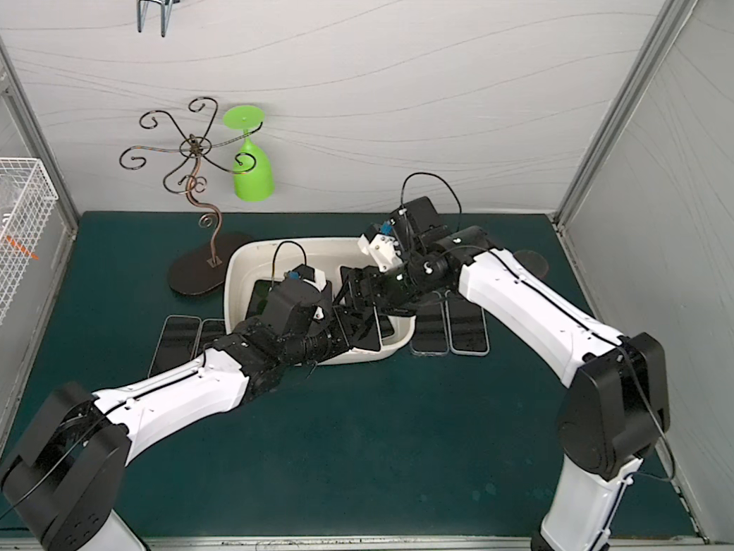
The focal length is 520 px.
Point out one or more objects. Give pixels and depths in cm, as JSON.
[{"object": "phone in white case", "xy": [433, 340], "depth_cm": 101.3}, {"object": "green plastic goblet", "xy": [254, 176], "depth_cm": 101.2}, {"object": "black wire cup stand", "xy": [199, 145], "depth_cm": 91.7}]
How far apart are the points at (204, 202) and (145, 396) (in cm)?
55.8
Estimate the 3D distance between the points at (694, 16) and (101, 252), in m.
1.221
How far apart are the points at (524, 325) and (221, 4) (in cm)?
71.6
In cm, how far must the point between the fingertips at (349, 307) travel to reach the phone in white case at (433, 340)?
23.8
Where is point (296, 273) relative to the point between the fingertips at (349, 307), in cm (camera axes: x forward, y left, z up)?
-7.7, 8.9, 6.0
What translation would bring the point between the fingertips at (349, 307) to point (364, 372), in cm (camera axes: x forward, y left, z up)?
11.3, -4.0, -13.3
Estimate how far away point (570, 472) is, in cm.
57.5
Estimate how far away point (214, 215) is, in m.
1.040
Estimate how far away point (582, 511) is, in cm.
58.6
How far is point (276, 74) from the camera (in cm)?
99.2
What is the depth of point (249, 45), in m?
0.953
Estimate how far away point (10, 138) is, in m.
1.015
